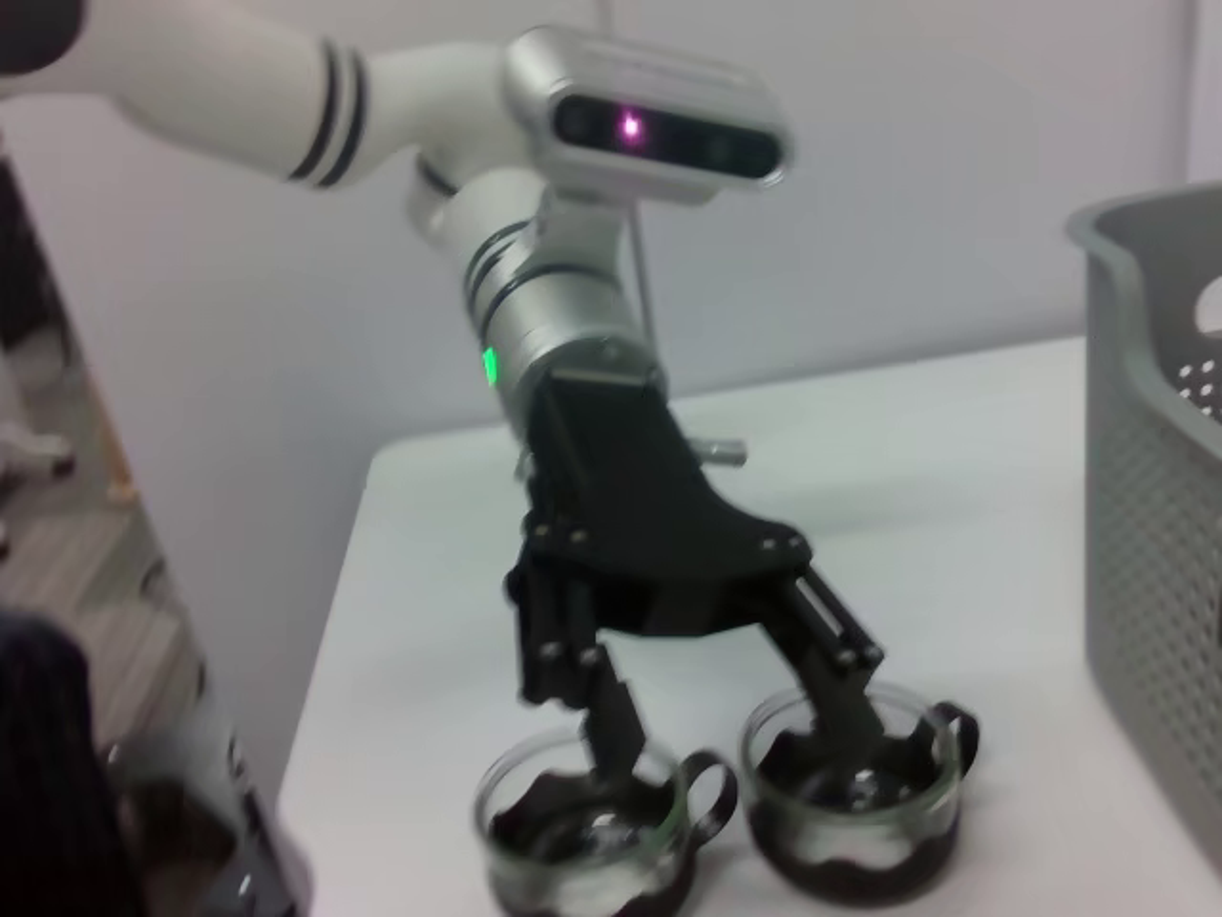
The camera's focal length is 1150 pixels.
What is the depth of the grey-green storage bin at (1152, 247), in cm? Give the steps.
Actual size ≈ 21.6 cm
Opposite edges: (1145, 197), (1145, 759)
Size in pixels = 759 - 197 = 562 px
Distance = focal length * actual size / size in pixels = 1150 * 21.6 / 562 = 44.2 cm
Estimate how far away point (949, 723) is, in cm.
42.6
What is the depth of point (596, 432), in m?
0.369
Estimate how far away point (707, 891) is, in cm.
41.4
